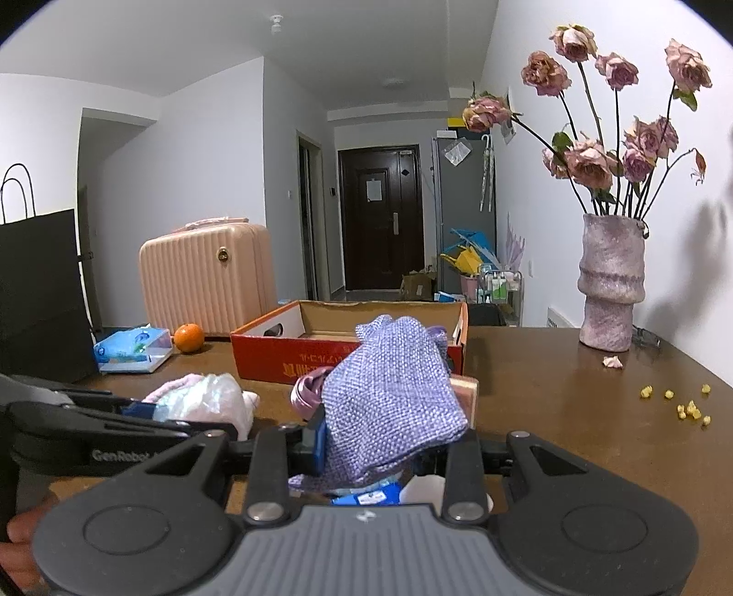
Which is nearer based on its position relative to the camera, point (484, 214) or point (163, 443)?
point (163, 443)

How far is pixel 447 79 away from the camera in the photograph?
285.6 centimetres

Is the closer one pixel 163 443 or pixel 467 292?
pixel 163 443

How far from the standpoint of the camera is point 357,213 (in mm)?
4811

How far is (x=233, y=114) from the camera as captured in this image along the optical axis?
2.518m

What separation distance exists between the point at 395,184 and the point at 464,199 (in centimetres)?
200.7

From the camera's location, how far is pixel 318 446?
0.314 feet

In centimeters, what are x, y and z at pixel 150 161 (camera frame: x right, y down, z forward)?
(-234.8, -182.7, 279.0)

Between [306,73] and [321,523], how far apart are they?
156.19 inches

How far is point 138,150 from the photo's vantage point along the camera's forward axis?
9.099 ft

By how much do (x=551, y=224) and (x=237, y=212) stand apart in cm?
255.4

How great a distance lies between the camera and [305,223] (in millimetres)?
3811

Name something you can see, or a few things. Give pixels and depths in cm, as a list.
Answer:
- desk [527, 367]: 47.8 cm
- pouch [390, 399]: 10.7 cm

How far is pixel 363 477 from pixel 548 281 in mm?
1654

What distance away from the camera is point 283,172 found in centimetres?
303.8

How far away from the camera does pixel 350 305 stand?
2.135 ft

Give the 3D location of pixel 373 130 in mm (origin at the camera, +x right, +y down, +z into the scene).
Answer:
(78, -2897, 4326)
